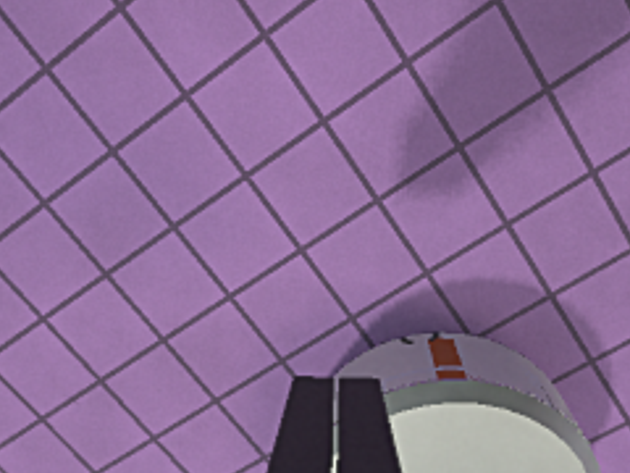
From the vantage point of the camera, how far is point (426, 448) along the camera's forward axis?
0.488 feet

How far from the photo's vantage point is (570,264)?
0.168 metres

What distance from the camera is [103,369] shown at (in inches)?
7.40

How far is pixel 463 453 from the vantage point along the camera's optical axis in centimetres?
14.9

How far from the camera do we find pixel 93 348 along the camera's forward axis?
7.31 inches

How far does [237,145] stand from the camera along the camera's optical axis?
16.3cm

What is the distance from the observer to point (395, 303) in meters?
0.175

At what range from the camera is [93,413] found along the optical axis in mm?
193

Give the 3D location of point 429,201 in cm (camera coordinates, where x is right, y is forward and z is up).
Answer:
(3.3, 16.4, 1.0)
